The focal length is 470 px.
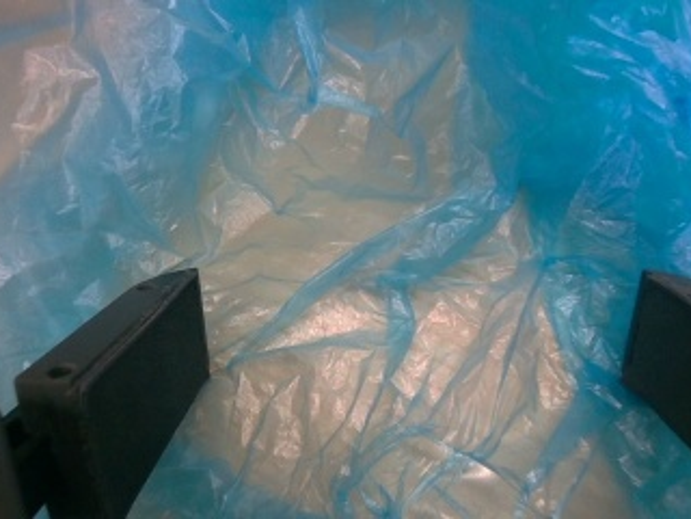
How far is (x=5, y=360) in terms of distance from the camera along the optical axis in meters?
0.112

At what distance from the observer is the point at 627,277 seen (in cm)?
9.0

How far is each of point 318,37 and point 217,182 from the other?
58 millimetres

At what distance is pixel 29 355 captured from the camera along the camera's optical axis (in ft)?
0.355

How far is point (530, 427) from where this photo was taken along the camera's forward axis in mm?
99

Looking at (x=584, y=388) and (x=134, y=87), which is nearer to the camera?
(x=584, y=388)

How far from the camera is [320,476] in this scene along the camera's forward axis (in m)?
0.099

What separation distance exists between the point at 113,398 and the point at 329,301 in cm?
5.9

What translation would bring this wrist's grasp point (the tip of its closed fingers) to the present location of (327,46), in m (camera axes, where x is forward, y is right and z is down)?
(0.034, -0.021, -0.072)

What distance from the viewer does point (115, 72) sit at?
0.145 metres

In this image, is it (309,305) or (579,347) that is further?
(309,305)

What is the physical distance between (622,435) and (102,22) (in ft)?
0.587

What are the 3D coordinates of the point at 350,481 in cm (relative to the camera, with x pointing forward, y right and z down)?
(9.6, 0.1, 4.5)

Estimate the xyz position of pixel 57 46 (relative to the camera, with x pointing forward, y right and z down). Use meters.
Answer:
(0.153, -0.091, -0.068)

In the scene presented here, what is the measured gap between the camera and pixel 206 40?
14.8 cm

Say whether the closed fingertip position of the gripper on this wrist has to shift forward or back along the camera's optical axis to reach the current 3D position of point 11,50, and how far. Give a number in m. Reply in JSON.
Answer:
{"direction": "forward", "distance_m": 0.042}

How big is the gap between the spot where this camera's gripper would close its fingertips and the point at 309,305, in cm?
2.5

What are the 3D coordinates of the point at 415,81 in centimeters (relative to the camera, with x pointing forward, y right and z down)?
(13.7, 2.1, -5.3)

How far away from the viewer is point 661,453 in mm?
77

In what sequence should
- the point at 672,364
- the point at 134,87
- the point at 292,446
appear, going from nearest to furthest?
the point at 672,364 → the point at 292,446 → the point at 134,87

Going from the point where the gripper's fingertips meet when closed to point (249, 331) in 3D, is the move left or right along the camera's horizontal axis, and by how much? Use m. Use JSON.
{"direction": "left", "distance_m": 0.037}

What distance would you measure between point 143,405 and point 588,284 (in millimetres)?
84

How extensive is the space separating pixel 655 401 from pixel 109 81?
16.0 cm

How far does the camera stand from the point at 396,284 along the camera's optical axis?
116 millimetres

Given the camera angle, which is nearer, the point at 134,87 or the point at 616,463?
the point at 616,463

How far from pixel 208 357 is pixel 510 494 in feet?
0.217

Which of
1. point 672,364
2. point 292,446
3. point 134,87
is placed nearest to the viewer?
point 672,364
